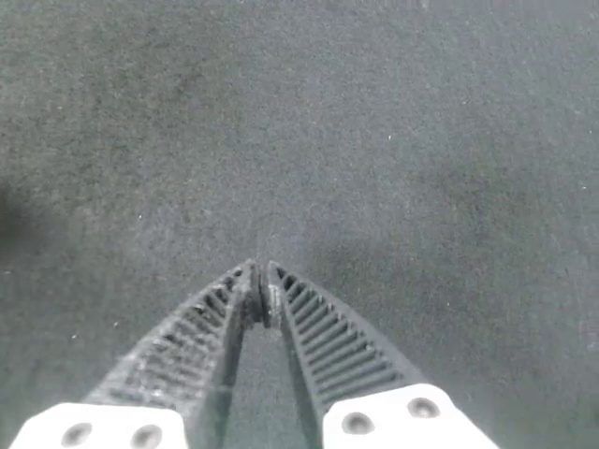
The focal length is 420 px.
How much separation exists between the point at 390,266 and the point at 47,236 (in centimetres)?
14.0

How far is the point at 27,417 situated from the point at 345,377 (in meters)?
0.126

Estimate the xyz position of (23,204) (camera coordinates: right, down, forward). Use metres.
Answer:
(-0.108, -0.006, 0.171)

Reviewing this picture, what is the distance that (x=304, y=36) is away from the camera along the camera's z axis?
21.2 centimetres

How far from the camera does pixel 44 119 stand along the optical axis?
0.599ft

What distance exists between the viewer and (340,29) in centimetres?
21.6

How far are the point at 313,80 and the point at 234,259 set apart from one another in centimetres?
9.5

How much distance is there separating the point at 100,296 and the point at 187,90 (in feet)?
0.319

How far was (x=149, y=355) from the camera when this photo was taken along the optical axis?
0.089 metres

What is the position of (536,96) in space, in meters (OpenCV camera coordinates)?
(0.125, -0.063, 0.220)

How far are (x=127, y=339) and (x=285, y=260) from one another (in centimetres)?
6.8

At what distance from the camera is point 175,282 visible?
16.9 cm

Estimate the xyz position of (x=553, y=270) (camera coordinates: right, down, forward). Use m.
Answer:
(0.117, 0.023, 0.192)

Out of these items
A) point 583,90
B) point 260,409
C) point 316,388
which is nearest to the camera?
point 316,388

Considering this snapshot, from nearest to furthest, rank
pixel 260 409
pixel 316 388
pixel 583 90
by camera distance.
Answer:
pixel 316 388, pixel 260 409, pixel 583 90

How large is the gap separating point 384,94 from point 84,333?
16.8cm

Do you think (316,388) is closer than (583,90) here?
Yes

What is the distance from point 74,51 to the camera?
194 millimetres

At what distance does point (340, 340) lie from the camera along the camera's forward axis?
0.097m

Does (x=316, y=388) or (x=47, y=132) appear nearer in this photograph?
(x=316, y=388)

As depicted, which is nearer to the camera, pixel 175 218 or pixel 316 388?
pixel 316 388

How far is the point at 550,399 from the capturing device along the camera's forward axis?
0.574 ft

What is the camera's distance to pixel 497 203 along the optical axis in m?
0.198
